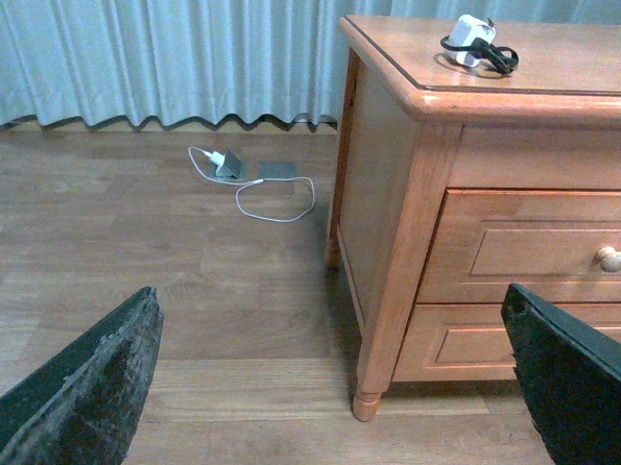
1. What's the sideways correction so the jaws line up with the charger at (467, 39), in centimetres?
Right 15.6cm
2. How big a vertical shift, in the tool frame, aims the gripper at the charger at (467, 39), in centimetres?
Up 2.5cm
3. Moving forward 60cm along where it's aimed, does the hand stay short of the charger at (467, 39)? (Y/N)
N
